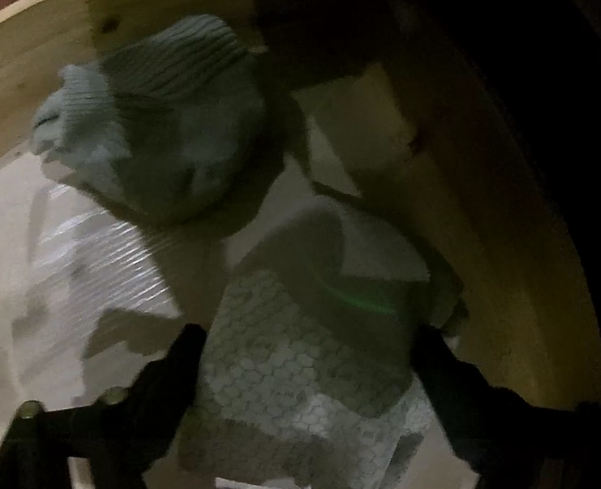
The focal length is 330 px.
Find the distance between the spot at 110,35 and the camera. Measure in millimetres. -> About 100 millimetres.
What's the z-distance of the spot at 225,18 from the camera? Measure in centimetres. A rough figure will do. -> About 13 centimetres.
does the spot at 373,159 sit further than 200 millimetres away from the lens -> No.
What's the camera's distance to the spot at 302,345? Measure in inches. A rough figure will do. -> About 4 inches.
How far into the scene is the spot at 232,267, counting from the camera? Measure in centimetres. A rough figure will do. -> About 14 centimetres.
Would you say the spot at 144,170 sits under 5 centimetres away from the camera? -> No.
